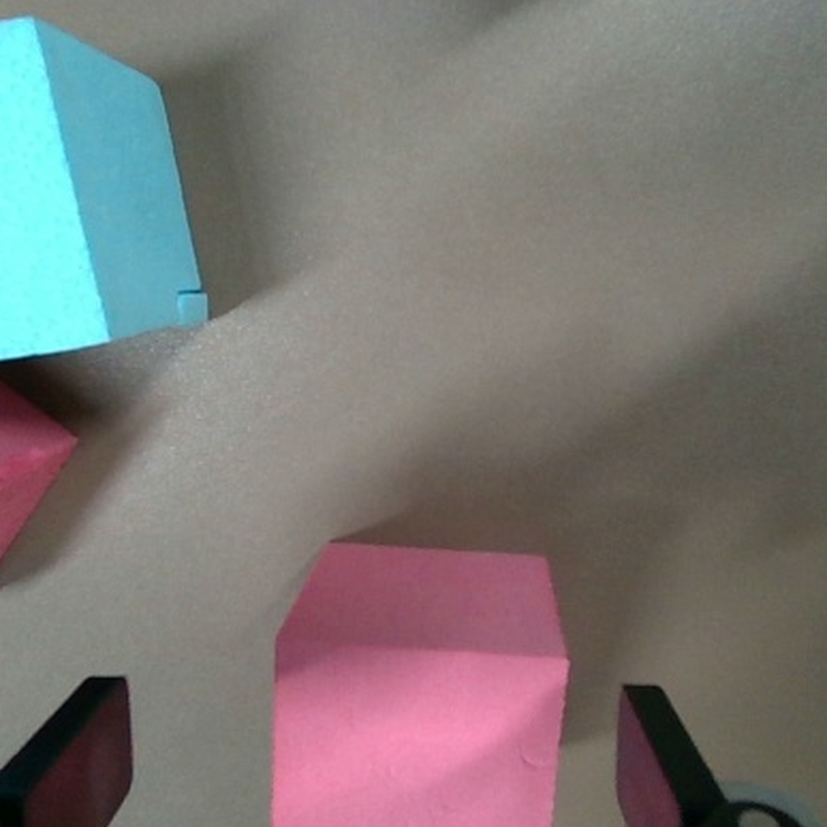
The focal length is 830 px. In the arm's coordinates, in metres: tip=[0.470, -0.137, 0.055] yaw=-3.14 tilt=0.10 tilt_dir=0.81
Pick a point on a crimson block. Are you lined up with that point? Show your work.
Crimson block: at (417, 746)
Where the gripper would land: (378, 714)
Offset right in the picture ≈ 0.008 m
Offset up in the picture ≈ -0.007 m
Picture right, in the arm's axes = (cos(yaw), sin(yaw)) = (cos(-3.14), sin(-3.14)) = (-1.000, -0.002)
Picture up, in the arm's axes = (-sin(yaw), cos(yaw)) = (0.002, -1.000)
Move = offset right × picture right + offset up × picture up = 0.008 × (-1.000, -0.002) + (-0.007) × (0.002, -1.000) = (-0.008, 0.007) m
Target = tip + move = (0.470, -0.137) + (-0.008, 0.007) = (0.462, -0.130) m
Length of the move = √((-0.008)² + 0.007²) = 0.011 m
Lined up (within 0.02 m)? 0.011 < 0.02, so yes
